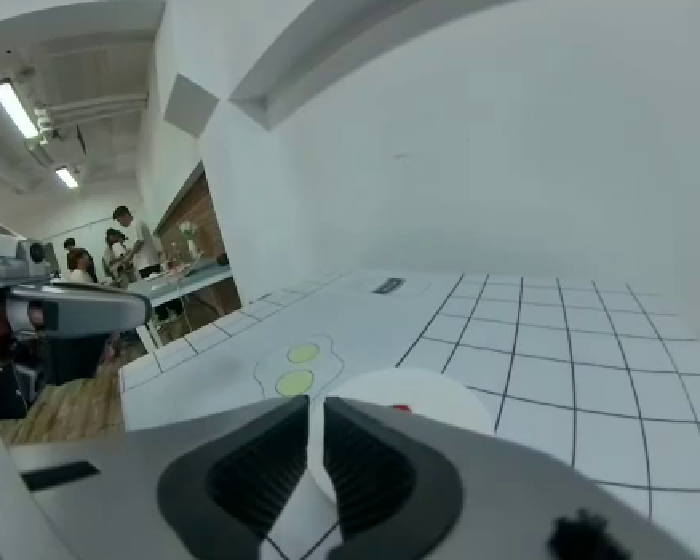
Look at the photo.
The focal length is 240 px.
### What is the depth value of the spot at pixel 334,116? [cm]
66.7 cm, roughly.

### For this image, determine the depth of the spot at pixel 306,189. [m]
0.880 m, roughly.

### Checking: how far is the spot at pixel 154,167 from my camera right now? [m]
About 2.341 m from the camera.

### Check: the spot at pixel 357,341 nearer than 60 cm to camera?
Yes.

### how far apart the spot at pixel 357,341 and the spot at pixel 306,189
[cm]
About 70.1 cm apart.

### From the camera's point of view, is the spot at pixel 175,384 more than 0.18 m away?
Yes.

